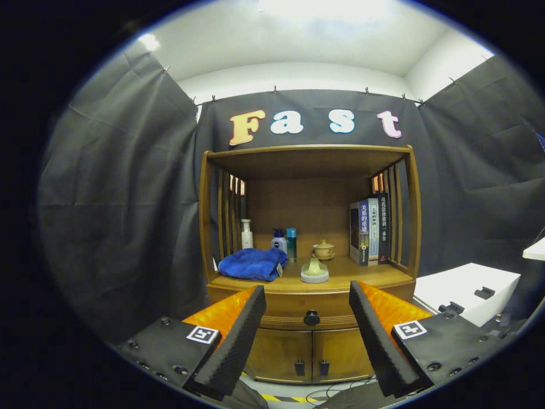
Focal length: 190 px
Camera-to-drawer located at (279, 318) range, in millimetres? Leave out the unit.
Answer: 403
Camera-to-point (192, 287) range, in millimetres? Leave out the unit.
Answer: 1108
Camera-to-blue cloth located at (252, 264) range, in millimetres? Leave out the unit.
Answer: 493
Camera-to-small lidded pot located at (323, 249) range, in millimetres? Leave out the unit.
Answer: 662
Camera-to-point (401, 86) range, in millimetres? Leave out the unit.
Answer: 1356
Camera-to-cabinet located at (310, 341) range, in millimetres? Leave out the unit.
Answer: 371
Estimate the camera's range to point (184, 172). [millimetres] Leave out the unit.
Answer: 1284
